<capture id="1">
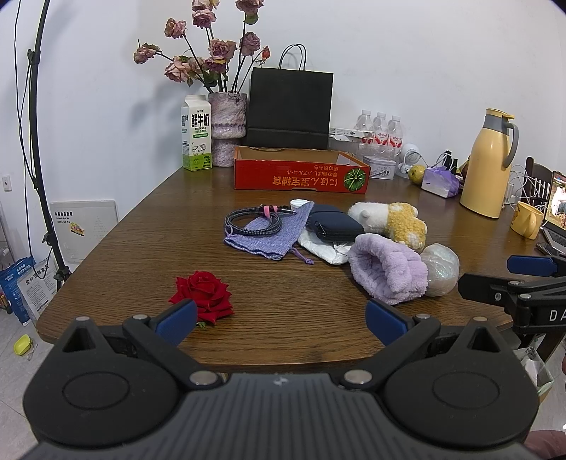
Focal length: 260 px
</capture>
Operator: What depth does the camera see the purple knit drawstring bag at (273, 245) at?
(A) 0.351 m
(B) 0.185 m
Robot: A
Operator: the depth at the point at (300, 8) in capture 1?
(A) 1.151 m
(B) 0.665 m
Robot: B
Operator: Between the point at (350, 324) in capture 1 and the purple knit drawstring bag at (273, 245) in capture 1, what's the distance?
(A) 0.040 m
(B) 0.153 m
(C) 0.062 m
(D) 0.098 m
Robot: B
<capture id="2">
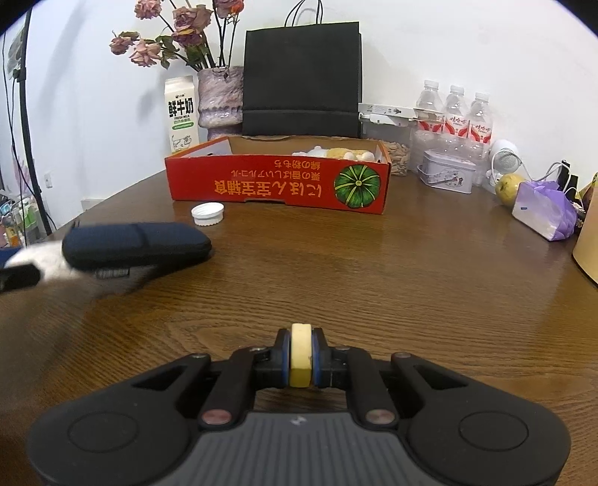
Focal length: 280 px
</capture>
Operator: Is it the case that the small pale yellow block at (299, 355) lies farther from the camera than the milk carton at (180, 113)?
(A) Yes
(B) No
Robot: B
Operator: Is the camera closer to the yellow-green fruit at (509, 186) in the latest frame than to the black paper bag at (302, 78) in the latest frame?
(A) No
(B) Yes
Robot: B
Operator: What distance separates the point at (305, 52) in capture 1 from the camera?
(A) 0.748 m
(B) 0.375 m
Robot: A
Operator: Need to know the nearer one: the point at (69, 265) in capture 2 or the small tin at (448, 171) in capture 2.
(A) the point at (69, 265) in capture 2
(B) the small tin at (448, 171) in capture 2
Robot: A
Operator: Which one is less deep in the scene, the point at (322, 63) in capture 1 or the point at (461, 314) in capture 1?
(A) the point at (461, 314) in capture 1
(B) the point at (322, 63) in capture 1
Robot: A
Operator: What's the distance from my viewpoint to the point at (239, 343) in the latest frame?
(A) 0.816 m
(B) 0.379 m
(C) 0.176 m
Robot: C
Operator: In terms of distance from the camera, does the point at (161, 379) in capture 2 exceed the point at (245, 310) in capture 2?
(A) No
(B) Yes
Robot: A
